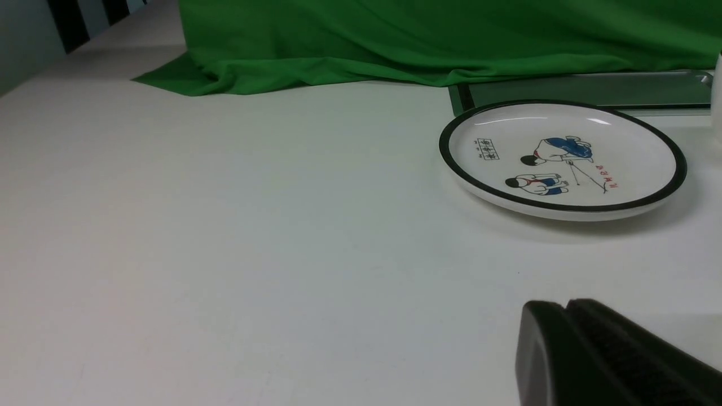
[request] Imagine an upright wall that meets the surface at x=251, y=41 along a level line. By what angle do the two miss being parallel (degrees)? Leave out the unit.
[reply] 7
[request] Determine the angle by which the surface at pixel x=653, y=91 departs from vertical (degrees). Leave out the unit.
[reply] 90
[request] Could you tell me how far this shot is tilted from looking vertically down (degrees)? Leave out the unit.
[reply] 56
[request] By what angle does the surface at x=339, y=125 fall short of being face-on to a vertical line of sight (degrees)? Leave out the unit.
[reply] 0
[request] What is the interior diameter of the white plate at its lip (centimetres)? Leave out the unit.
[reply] 18
